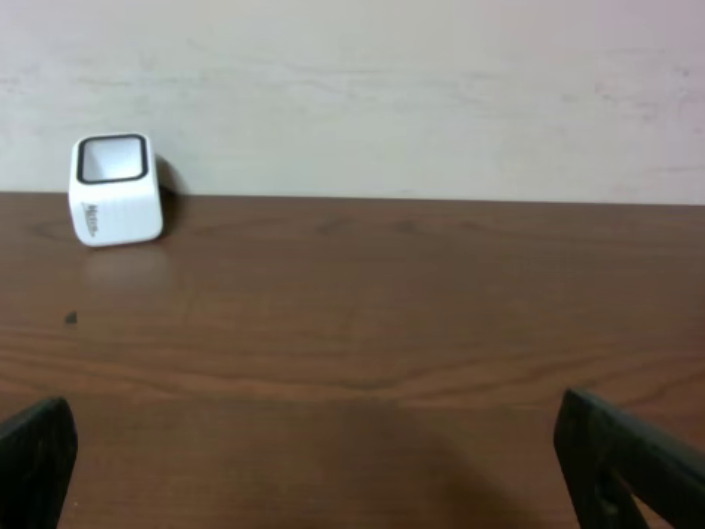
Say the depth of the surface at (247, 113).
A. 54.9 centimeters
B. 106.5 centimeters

A

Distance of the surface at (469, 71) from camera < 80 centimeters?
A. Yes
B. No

A

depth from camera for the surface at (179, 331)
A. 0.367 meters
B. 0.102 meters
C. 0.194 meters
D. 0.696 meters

A

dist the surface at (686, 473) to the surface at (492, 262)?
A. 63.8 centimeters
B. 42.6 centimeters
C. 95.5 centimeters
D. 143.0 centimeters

B

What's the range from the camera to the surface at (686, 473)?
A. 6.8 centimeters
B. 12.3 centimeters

A

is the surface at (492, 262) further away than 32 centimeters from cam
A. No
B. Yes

B

